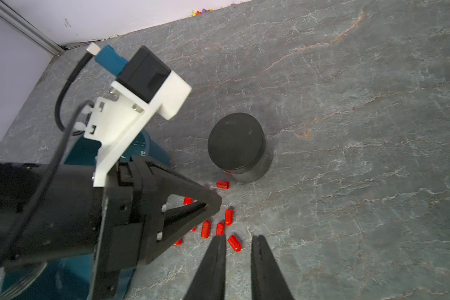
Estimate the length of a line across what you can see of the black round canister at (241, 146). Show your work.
True size: about 6.6 cm
Opposite edges: (211, 159), (265, 138)
Size in pixels = sqrt((265 - 211)^2 + (159 - 138)^2) = 58 px
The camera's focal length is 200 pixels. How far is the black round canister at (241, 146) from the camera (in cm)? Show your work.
Distance = focal length * true size / size in pixels = 200 * 6.6 / 58 = 22.8 cm
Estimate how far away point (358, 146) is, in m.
0.244
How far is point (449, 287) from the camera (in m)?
0.173
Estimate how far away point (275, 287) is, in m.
0.065
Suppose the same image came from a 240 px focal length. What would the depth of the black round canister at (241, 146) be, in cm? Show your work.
Distance = focal length * true size / size in pixels = 240 * 6.6 / 58 = 27.3 cm
